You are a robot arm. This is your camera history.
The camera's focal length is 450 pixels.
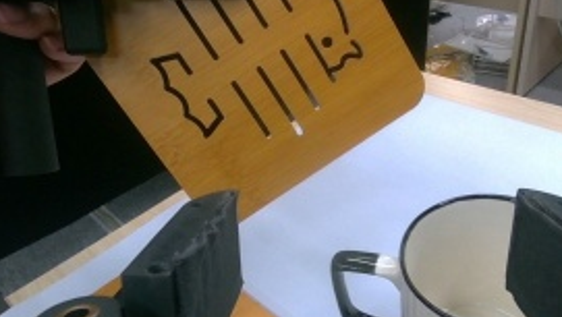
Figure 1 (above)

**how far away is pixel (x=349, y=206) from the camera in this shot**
384 mm

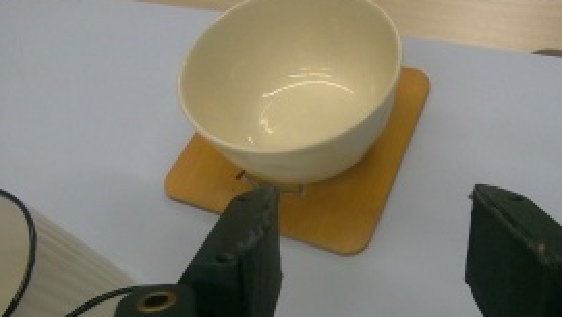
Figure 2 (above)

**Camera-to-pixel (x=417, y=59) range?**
314 mm

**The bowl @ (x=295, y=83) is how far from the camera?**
298 mm

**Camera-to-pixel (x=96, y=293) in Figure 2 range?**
208 mm

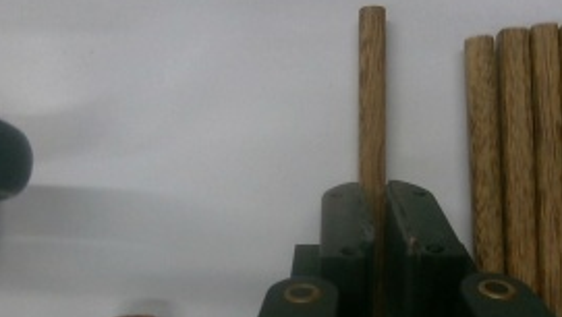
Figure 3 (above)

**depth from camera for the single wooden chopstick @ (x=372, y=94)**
114 mm

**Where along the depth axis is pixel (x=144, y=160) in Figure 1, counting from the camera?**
1421 mm

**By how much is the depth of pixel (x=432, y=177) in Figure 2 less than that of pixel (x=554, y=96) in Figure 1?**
1410 mm

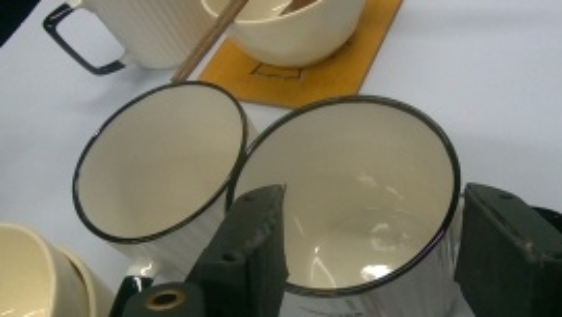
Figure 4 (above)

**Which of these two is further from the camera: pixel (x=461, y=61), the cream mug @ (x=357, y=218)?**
Pixel (x=461, y=61)

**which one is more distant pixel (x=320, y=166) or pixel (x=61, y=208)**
Pixel (x=61, y=208)

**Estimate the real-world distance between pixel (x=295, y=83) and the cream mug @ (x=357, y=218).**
132 mm

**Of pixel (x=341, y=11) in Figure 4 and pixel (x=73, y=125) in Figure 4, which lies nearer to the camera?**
Pixel (x=341, y=11) in Figure 4

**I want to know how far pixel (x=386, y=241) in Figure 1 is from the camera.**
342 mm

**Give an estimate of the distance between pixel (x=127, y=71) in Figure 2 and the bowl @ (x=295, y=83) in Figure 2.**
154 mm

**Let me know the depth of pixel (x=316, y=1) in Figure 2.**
273 mm

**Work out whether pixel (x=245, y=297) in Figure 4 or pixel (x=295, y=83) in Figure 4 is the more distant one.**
Pixel (x=295, y=83) in Figure 4

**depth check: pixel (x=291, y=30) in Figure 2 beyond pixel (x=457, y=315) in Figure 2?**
Yep

